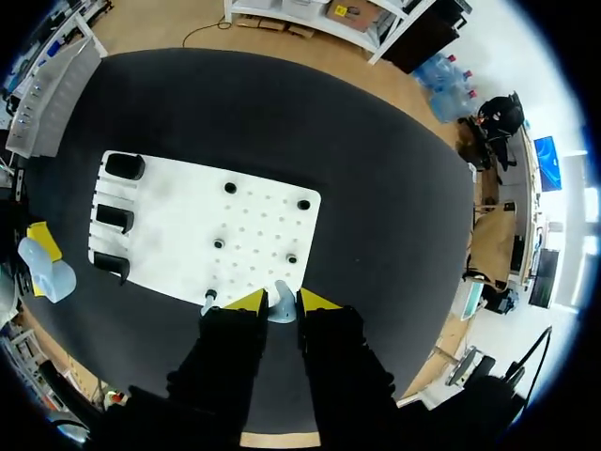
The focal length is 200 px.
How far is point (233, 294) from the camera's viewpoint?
20.8 cm

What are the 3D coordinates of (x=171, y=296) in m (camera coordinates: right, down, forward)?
(-0.143, 0.094, 0.199)

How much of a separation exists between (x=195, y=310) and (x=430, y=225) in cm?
36.3

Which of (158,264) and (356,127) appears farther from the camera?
(356,127)

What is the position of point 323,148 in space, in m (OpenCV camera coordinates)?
(0.042, -0.085, 0.228)

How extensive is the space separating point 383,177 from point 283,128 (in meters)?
0.146

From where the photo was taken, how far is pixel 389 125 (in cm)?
24.5

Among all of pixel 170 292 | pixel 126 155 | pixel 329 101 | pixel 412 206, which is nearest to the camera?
pixel 126 155

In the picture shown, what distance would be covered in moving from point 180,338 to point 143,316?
61 millimetres

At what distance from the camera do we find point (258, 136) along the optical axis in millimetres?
215

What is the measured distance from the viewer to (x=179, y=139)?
19.9 centimetres

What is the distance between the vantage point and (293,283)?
21.9 centimetres

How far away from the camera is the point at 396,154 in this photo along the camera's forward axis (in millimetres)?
248

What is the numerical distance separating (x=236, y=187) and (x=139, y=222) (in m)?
0.127

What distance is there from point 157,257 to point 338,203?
22.5 cm

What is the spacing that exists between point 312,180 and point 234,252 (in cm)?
11.9

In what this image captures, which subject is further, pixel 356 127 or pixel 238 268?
pixel 356 127

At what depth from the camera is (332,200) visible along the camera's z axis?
23.2 cm

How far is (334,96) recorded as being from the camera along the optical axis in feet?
0.755

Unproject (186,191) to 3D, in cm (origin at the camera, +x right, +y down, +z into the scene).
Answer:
(-11.2, -3.1, 19.6)

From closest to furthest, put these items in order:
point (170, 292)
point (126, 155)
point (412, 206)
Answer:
point (126, 155) → point (170, 292) → point (412, 206)

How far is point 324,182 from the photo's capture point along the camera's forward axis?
22.9 cm

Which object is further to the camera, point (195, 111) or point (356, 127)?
point (356, 127)
